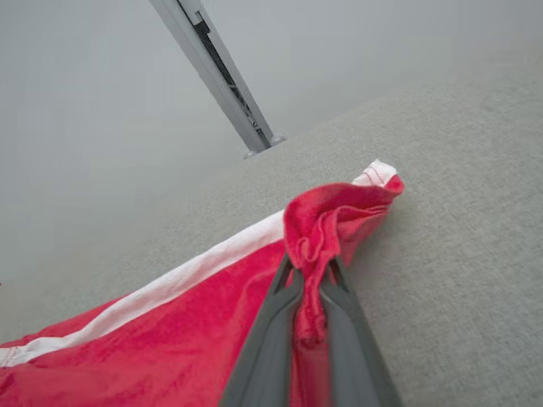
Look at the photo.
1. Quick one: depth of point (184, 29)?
0.525 m
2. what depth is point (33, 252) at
0.837 m
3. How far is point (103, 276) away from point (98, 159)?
0.454 m
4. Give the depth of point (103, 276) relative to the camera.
0.299 m
